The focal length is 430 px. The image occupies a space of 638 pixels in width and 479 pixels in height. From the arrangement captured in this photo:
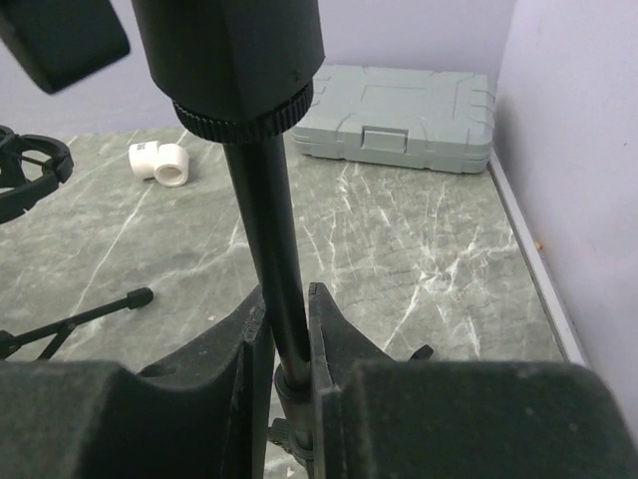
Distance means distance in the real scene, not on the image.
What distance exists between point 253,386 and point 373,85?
425 millimetres

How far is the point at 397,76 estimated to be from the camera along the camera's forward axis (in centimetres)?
46.7

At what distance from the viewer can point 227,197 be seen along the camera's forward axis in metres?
0.445

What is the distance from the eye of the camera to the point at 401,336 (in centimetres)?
33.5

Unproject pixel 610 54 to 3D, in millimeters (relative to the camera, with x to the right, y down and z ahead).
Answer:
(200, -127, 298)

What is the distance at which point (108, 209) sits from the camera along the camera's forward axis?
0.450m

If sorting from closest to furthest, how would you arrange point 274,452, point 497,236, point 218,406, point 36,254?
1. point 218,406
2. point 274,452
3. point 497,236
4. point 36,254

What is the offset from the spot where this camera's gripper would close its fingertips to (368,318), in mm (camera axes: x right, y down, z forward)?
(48, 45, 198)

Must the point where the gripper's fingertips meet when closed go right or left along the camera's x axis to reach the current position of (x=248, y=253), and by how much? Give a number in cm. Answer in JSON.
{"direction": "left", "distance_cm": 5.6}

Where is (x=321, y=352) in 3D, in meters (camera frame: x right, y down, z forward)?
(0.000, 0.022, 0.085)

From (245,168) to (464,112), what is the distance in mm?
394

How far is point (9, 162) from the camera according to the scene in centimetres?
23.5

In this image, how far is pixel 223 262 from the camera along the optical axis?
1.290ft

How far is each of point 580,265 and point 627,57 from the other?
0.517ft

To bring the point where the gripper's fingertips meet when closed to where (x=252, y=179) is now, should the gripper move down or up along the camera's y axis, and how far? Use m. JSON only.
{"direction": "up", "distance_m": 0.029}

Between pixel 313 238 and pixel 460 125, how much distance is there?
0.175 m

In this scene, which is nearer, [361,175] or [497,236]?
[497,236]

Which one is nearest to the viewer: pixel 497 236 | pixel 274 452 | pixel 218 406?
pixel 218 406

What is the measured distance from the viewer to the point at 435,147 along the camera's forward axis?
41.2 cm

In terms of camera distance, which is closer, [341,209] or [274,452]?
[274,452]

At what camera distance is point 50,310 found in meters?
0.377

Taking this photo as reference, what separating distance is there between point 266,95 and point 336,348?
51 millimetres

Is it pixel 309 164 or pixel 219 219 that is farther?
pixel 309 164

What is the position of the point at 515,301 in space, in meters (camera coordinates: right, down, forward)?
(0.156, 0.049, 0.345)

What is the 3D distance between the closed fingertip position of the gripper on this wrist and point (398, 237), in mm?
260

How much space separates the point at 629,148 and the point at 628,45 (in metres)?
0.065

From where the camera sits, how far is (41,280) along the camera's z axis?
1.305ft
